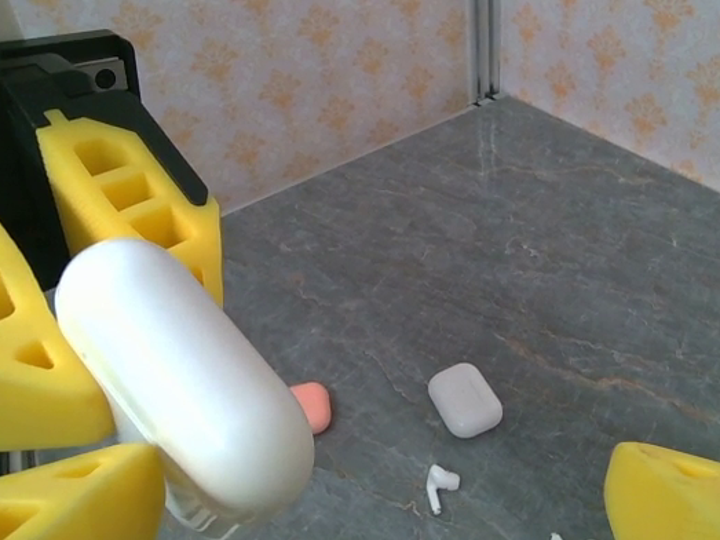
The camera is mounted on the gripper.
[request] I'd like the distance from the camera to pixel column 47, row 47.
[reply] 148 millimeters
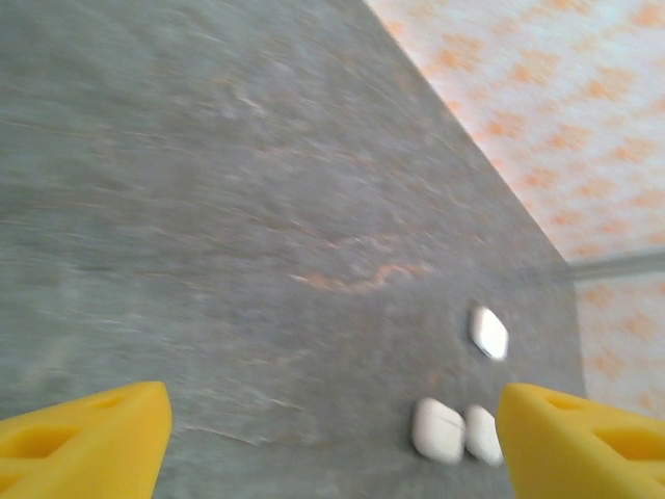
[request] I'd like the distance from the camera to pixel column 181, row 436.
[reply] 199 millimeters
